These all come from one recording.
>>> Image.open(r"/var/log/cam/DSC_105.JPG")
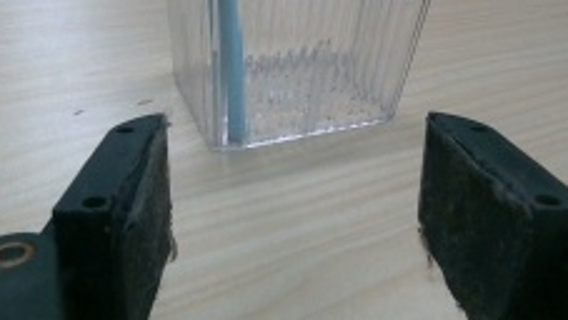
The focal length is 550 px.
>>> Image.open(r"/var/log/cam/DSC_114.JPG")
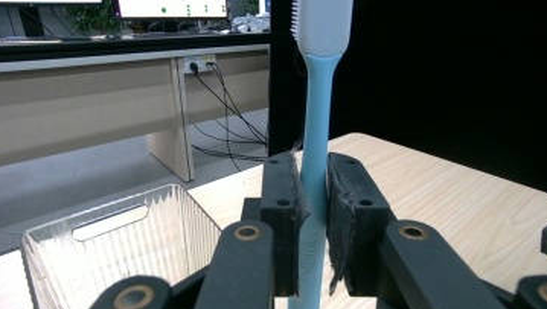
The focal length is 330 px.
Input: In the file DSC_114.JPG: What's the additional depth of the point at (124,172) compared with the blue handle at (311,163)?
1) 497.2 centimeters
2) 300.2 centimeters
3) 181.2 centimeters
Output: 3
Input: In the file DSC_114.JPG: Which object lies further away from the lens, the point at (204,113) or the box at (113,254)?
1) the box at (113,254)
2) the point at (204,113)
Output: 2
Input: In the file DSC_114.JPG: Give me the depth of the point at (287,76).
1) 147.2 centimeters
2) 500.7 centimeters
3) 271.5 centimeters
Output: 1
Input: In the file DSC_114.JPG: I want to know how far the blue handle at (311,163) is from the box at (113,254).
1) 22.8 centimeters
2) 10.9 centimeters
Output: 1
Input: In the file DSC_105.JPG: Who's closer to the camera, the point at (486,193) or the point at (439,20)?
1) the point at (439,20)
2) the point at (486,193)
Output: 2
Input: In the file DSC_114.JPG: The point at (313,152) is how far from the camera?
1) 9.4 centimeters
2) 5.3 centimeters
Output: 1
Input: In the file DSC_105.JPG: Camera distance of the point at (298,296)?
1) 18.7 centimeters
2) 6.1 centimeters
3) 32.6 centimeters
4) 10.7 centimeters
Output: 1
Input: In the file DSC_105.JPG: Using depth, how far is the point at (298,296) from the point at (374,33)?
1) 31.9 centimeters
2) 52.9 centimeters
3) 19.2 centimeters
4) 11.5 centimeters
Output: 4
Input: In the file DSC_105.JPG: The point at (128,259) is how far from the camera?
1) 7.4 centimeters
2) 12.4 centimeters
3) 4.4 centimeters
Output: 1
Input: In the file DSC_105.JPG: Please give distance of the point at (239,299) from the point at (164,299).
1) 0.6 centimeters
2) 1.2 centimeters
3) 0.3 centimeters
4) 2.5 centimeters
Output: 4
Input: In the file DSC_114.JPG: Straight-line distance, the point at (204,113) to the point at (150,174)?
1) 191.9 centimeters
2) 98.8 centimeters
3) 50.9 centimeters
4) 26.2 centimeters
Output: 3
